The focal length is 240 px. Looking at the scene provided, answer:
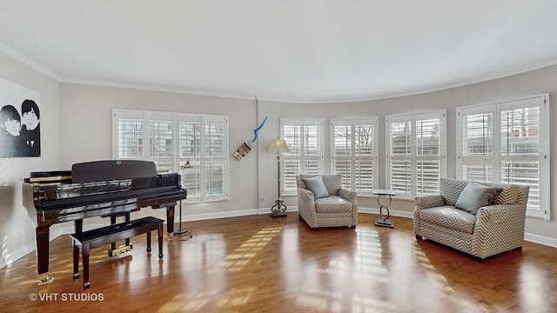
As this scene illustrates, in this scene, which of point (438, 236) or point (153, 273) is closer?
point (153, 273)

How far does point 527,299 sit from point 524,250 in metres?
1.47

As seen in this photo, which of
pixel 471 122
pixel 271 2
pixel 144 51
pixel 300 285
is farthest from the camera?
pixel 471 122

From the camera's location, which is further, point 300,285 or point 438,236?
point 438,236

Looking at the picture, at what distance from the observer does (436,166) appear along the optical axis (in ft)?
14.8

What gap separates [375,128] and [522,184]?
7.93 feet

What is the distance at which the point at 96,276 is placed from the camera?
8.48ft

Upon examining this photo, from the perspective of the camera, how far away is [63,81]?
3854 millimetres

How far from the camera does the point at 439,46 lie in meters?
2.79

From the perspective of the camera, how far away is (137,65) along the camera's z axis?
335 centimetres

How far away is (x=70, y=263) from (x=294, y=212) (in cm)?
370

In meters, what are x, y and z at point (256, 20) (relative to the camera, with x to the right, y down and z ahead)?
(-0.20, -1.24, 2.23)

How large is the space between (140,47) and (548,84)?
17.5ft

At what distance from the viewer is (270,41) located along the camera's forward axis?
2633 mm

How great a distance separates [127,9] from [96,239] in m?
2.15

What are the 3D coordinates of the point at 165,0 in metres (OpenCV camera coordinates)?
(-0.89, -1.24, 1.94)

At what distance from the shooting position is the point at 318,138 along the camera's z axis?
5.49 meters

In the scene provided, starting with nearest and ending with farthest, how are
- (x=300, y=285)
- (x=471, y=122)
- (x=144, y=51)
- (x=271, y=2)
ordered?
(x=271, y=2) → (x=300, y=285) → (x=144, y=51) → (x=471, y=122)

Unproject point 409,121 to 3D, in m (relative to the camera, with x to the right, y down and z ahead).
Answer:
(2.56, -0.69, 4.78)

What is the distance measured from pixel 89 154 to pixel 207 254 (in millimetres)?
2712

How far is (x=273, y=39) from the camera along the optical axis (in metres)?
2.59

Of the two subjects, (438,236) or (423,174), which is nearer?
(438,236)

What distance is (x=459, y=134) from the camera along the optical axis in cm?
424
